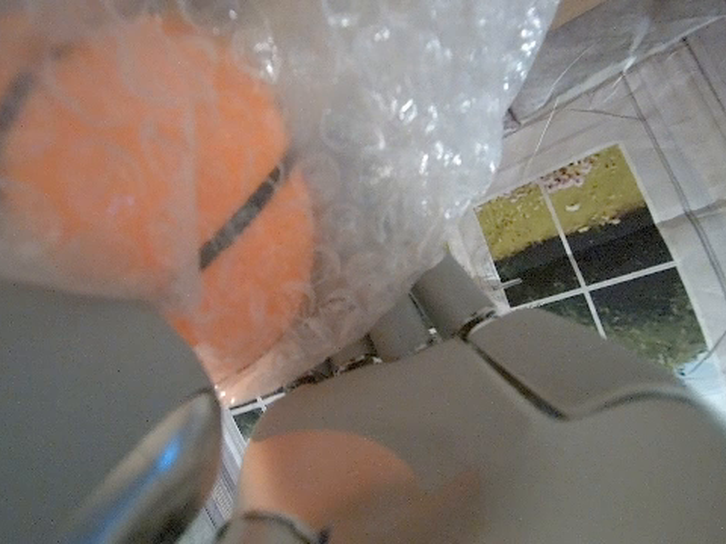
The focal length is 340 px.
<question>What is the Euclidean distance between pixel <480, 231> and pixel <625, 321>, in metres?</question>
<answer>approximately 0.166 m</answer>
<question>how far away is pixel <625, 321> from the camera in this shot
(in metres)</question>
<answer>approximately 0.395 m</answer>
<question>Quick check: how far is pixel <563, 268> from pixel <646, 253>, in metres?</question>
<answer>approximately 0.069 m</answer>
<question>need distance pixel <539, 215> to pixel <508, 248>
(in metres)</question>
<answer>approximately 0.045 m</answer>
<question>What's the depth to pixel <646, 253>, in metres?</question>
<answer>approximately 0.387 m</answer>
